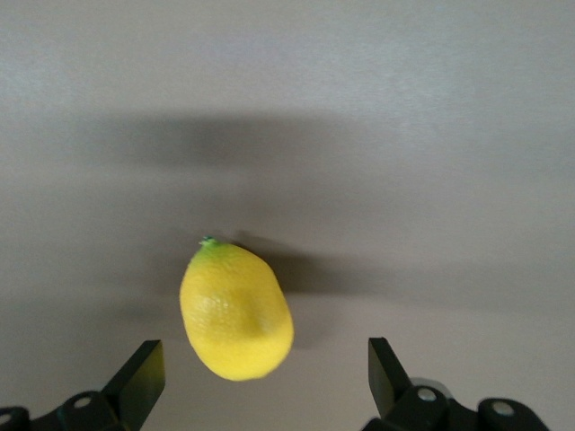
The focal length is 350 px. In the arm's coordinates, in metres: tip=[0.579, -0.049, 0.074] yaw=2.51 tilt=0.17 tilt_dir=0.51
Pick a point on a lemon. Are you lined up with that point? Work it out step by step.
Lemon: pixel (238, 323)
Where the gripper would land: (276, 292)
Error right in the image ≈ -0.020 m
Error up in the image ≈ -0.007 m
Image right, in the arm's axes = (cos(yaw), sin(yaw)) = (cos(2.51), sin(2.51)) = (-0.807, 0.590)
Image up, in the arm's axes = (-sin(yaw), cos(yaw)) = (-0.590, -0.807)
Move = error right · image right + error up · image up = -0.020 · (-0.807, 0.590) + (-0.007) · (-0.590, -0.807) = (0.020, -0.006) m
Goal = tip + move = (0.579, -0.049) + (0.020, -0.006) = (0.599, -0.055) m
Length of the move = √(0.020² + (-0.006)²) = 0.021 m
Lined up (within 0.02 m)? 0.021 ≥ 0.02, so no
